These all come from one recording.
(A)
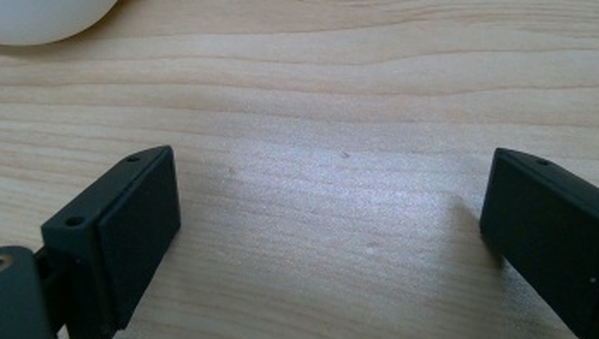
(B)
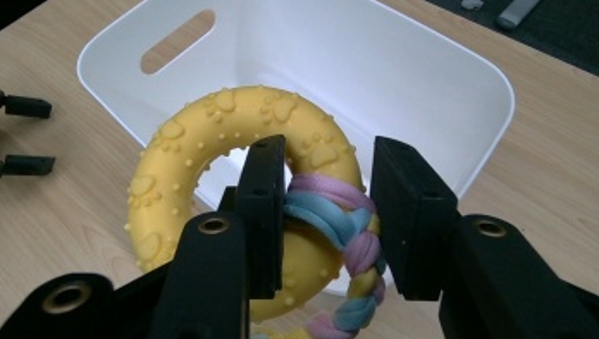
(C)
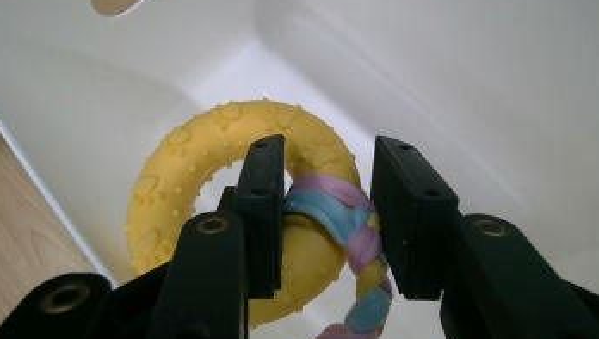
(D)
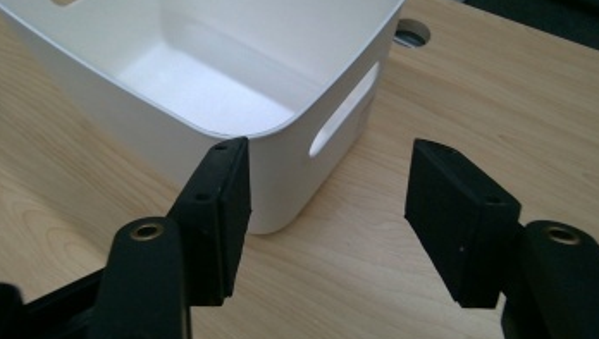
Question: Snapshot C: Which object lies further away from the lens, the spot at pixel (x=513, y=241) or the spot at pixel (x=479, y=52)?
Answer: spot at pixel (x=479, y=52)

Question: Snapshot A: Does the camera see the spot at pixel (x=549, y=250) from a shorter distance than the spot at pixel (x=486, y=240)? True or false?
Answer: True.

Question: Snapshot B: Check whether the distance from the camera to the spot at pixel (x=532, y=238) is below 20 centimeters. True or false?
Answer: False.

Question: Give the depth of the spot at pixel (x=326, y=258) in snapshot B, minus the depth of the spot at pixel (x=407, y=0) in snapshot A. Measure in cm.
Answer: -3.9

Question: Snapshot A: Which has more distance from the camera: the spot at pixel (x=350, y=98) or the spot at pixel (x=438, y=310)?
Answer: spot at pixel (x=350, y=98)

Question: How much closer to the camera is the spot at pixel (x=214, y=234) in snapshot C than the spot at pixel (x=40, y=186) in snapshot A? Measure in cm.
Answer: 3.6

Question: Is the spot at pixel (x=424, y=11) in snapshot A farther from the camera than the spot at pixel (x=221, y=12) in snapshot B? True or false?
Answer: False.

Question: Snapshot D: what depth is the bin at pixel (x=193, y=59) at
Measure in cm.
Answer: 38.7

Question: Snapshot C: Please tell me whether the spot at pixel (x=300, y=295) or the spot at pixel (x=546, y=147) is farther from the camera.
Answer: spot at pixel (x=546, y=147)

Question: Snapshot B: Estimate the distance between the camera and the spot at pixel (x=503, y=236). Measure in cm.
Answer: 6.8

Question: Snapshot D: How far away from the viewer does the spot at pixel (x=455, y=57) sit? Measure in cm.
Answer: 39.7

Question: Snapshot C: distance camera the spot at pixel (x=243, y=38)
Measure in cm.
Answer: 26.9

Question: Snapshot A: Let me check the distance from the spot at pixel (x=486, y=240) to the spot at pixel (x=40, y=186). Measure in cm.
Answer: 12.4

